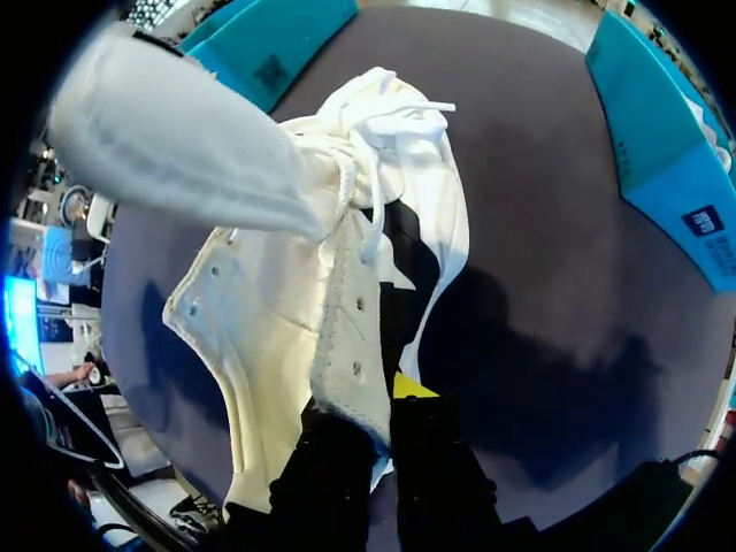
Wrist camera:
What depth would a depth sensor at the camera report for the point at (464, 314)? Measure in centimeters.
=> 17.1 cm
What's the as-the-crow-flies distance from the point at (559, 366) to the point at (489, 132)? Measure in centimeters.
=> 21.3 cm
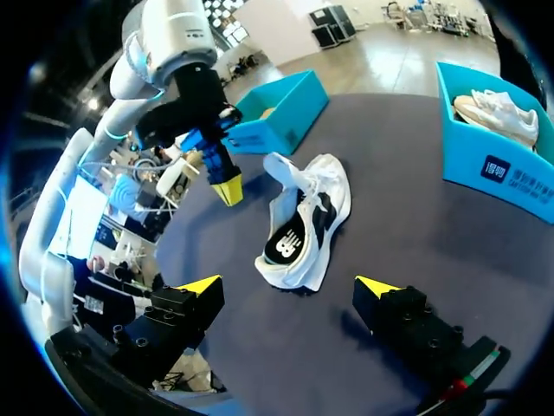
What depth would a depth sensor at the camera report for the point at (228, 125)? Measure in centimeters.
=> 17.3 cm
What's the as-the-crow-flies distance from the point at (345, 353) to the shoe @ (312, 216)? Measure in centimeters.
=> 24.0 cm
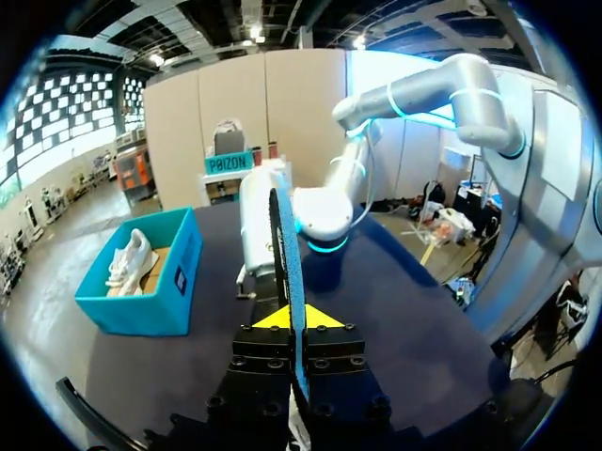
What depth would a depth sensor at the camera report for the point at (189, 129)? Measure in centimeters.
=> 176.6 cm
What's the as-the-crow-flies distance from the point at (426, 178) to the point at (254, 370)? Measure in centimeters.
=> 301.0 cm
